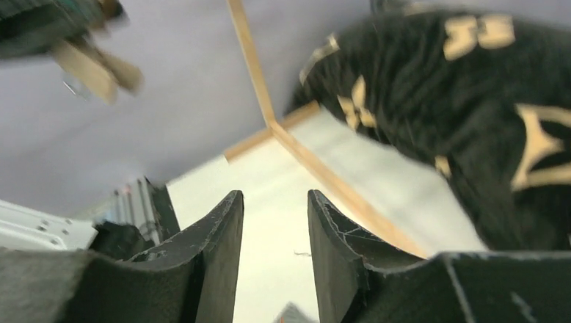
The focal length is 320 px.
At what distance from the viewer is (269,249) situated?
1.823 ft

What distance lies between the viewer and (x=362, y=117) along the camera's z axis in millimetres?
695

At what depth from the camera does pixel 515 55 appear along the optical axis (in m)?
0.459

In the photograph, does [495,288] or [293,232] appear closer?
[495,288]

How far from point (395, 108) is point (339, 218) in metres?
0.526

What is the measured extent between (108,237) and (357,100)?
1.719 ft

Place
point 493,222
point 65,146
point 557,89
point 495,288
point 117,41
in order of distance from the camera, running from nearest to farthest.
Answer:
point 495,288
point 557,89
point 493,222
point 117,41
point 65,146

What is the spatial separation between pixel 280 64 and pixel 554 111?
563 millimetres

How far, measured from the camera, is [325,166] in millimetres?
615

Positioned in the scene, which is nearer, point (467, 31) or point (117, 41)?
point (467, 31)

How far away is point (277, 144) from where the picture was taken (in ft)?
2.500

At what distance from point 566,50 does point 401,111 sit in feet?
0.752

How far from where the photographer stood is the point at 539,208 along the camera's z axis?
0.387 metres

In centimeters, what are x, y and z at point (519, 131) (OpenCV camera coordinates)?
(29.7, -3.8, 40.7)

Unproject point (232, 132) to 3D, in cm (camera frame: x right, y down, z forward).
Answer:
(-14.1, -7.6, 83.5)

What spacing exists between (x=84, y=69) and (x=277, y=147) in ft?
1.851

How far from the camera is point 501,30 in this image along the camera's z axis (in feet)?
1.641

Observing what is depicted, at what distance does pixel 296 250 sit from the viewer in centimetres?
54.0

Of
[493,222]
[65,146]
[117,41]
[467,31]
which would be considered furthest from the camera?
[65,146]

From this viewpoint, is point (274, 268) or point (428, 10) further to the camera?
point (428, 10)

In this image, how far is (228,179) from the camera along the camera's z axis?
0.712m

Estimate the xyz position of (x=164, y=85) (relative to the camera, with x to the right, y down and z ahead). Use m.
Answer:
(-0.268, -0.168, 0.691)

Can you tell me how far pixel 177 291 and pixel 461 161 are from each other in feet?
1.745
